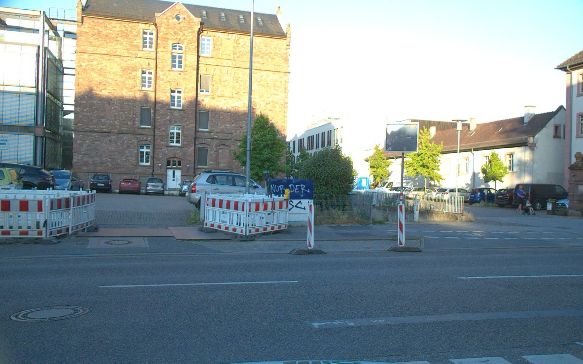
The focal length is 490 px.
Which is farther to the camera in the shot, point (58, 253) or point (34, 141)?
point (34, 141)

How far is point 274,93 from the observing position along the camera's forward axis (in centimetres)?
5546

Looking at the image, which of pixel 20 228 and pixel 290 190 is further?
pixel 290 190

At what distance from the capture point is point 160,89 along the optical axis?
5151cm

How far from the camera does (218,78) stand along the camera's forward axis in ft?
176

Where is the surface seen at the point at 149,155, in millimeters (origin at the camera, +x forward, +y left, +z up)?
(52193, 15586, 2395)

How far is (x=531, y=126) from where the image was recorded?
1904 inches

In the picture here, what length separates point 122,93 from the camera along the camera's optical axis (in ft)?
168

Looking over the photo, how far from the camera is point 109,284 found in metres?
7.02

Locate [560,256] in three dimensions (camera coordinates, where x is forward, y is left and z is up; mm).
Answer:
(11463, -6181, -1727)

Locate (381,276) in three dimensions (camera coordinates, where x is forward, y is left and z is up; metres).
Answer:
(8.16, -1.42, -1.55)

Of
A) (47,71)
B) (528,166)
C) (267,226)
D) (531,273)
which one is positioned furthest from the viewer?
(47,71)

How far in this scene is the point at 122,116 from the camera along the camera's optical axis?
5108cm

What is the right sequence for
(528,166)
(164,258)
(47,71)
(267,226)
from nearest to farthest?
(164,258) < (267,226) < (528,166) < (47,71)

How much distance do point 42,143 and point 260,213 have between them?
42.7 meters

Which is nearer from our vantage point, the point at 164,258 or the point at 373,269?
the point at 373,269

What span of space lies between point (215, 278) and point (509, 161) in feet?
157

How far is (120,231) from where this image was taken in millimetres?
13858

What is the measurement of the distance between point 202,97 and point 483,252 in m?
45.0

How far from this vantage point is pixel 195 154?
5285 cm

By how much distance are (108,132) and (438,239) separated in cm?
4352

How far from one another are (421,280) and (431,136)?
62.1m

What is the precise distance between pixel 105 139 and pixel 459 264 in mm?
47088
